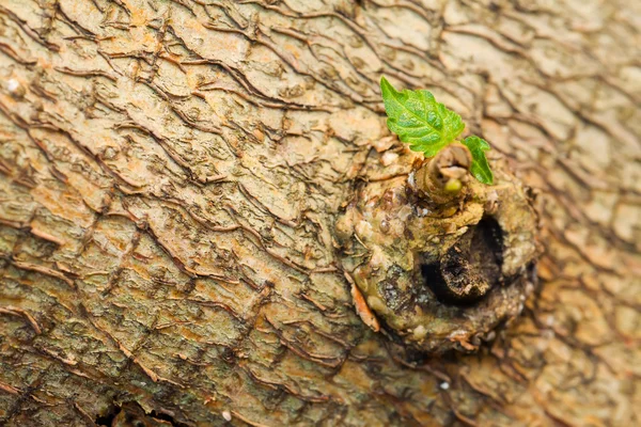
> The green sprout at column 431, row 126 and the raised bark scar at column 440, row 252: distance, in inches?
Approx. 0.9 in.
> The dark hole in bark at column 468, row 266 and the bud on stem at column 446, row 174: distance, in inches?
Approx. 0.9 in.
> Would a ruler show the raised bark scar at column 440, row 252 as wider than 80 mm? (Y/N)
N.
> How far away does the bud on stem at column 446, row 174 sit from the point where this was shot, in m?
Approx. 0.153 m.
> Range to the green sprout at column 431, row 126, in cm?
Approx. 16.3 cm.
